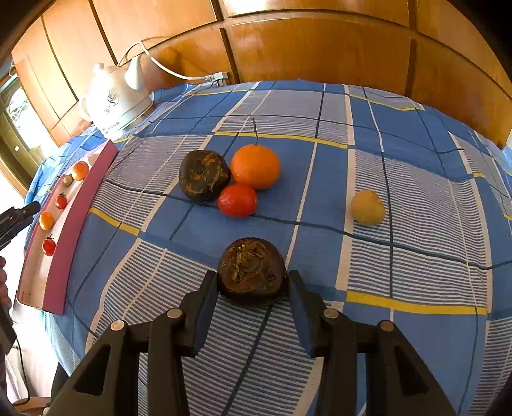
<question>Find the distance between the red tomato at pixel (237, 201) and the blue checked cloth at pixel (416, 256).
1. 34.1 cm
2. 22.4 cm
3. 51.9 cm
4. 14.8 cm</question>
<answer>4.</answer>
<question>Depth reading at the red tomato?
1. 24.8 cm
2. 8.6 cm
3. 5.1 cm
4. 14.6 cm</question>
<answer>4.</answer>
<question>Could you tell me whether the dark brown fruit at pixel (252, 272) would fit into a gap 8 cm wide?
1. Yes
2. No</question>
<answer>1.</answer>
<question>Estimate the true distance between the yellow fruit at pixel (367, 207) and the dark brown fruit at pixel (252, 272).
1. 9.2 cm
2. 20.2 cm
3. 13.6 cm
4. 29.9 cm</question>
<answer>1.</answer>
